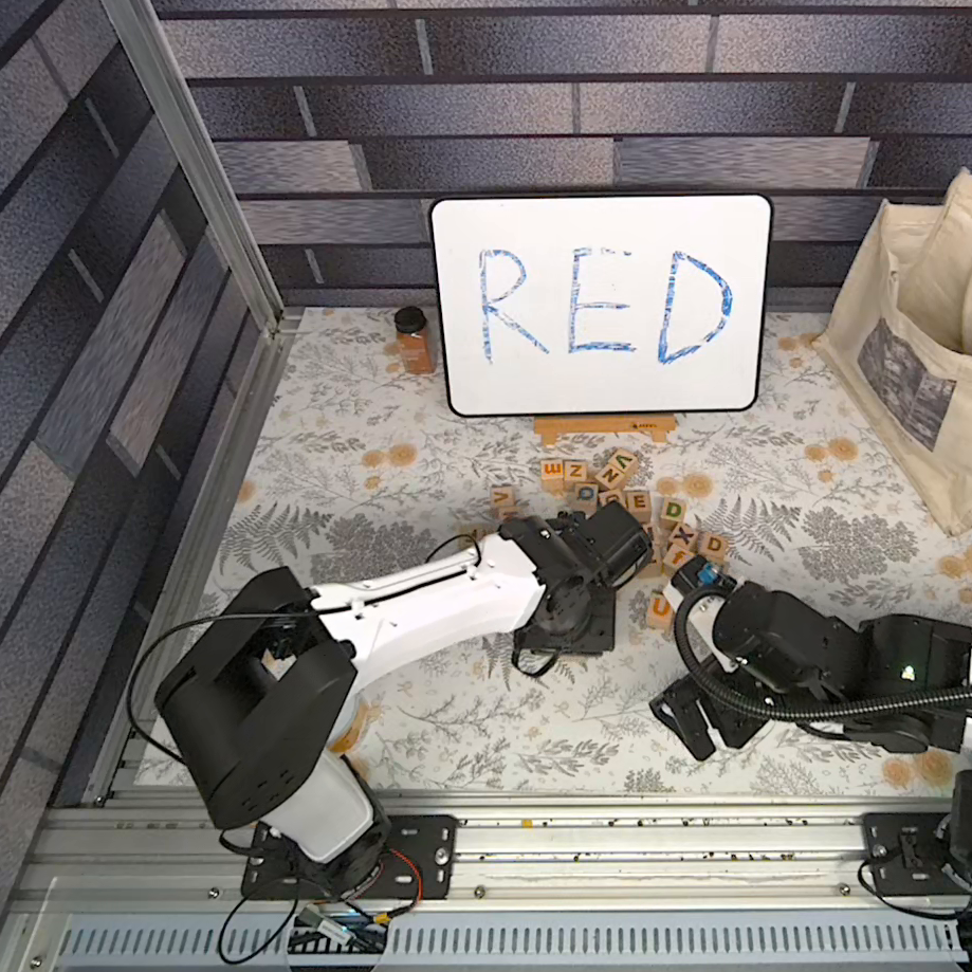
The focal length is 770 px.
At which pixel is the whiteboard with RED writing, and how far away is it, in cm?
(549, 305), 97.9 cm
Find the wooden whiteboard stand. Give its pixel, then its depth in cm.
(549, 426), 104.7 cm
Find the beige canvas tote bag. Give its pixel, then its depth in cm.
(958, 325), 105.5 cm
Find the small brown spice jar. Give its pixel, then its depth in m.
(415, 342), 1.100 m
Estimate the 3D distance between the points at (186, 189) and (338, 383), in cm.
33.2
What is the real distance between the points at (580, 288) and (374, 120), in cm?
36.0
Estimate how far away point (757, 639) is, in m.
0.54
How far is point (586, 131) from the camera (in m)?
1.04
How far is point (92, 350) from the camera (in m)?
0.84
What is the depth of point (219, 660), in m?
0.46
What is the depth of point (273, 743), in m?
0.43
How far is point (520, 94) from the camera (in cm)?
99.7
